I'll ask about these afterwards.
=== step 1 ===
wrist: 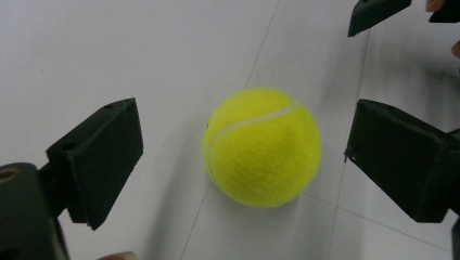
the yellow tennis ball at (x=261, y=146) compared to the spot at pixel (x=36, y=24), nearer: the yellow tennis ball at (x=261, y=146)
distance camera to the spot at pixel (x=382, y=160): 3.0 inches
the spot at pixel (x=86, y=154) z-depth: 2.5 inches
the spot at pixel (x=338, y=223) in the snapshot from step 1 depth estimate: 6.5 inches
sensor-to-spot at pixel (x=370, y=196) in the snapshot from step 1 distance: 7.0 inches
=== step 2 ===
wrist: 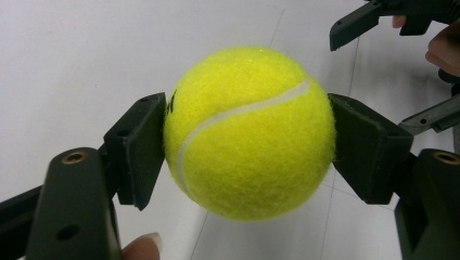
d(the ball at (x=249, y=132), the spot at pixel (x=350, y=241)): 6.5 inches
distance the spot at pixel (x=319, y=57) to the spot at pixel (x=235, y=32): 3.8 inches
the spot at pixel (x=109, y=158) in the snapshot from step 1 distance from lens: 2.9 inches
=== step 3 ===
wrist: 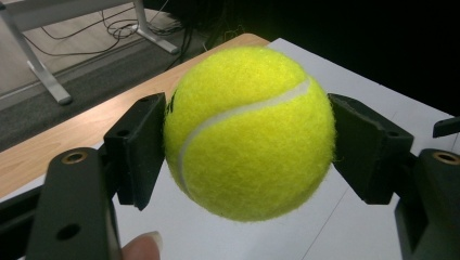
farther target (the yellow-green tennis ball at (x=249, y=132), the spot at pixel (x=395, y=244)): the spot at pixel (x=395, y=244)
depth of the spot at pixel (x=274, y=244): 10.2 inches
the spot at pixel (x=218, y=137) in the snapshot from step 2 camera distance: 3.1 inches
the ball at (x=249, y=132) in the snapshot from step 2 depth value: 3.0 inches
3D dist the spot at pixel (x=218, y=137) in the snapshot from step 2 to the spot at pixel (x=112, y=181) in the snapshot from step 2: 1.5 inches
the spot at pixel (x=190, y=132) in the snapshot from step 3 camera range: 3.3 inches
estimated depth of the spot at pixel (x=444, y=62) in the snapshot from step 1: 9.3 inches
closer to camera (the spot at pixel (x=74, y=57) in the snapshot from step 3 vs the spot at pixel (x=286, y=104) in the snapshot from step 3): the spot at pixel (x=286, y=104) in the snapshot from step 3
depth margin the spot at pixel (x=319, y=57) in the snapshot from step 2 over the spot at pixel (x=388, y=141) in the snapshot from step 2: 7.3 inches
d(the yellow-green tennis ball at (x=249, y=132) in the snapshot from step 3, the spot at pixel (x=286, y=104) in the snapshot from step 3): 0.6 inches
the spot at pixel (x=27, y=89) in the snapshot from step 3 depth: 56.4 inches
